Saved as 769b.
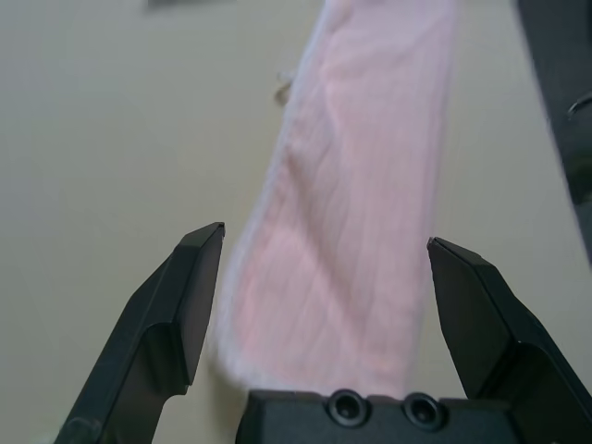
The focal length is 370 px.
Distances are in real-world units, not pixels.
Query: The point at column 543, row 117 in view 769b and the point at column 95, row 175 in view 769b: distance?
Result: 34.1 cm
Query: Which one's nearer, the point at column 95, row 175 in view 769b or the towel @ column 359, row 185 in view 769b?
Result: The towel @ column 359, row 185 in view 769b
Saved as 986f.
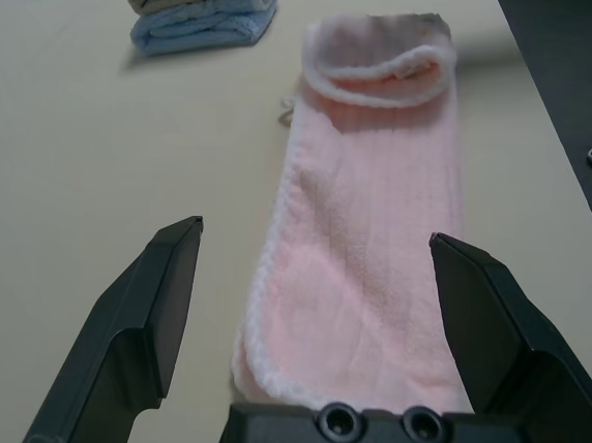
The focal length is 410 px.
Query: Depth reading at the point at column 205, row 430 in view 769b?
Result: 18.8 cm
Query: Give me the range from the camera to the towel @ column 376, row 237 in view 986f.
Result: 23.2 cm
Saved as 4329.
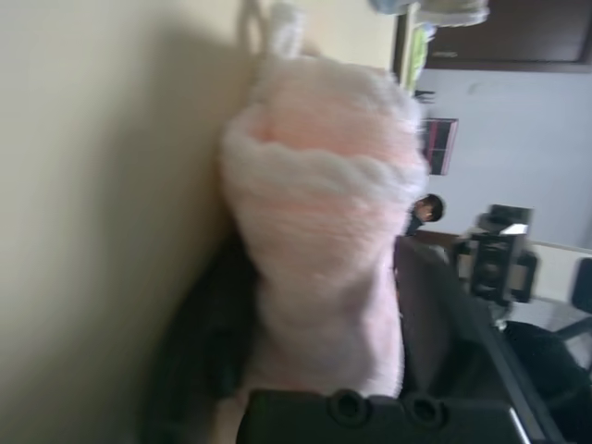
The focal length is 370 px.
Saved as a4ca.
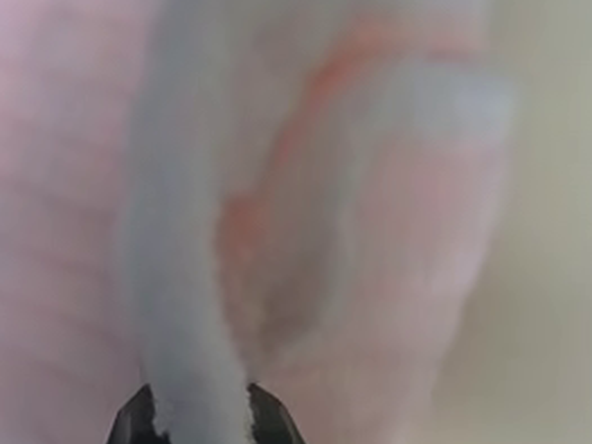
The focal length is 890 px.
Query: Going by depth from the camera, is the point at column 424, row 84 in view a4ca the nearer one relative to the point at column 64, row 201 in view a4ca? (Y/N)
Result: Y
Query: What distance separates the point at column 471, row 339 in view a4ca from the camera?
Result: 17.0 cm
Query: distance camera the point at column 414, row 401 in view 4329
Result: 6.2 cm
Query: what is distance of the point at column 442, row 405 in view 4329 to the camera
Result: 6.3 cm
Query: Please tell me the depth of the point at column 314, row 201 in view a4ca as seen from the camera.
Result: 15.7 cm
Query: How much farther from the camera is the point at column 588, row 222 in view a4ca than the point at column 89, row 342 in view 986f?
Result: 9.4 cm
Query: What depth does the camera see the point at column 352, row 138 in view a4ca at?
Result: 15.4 cm
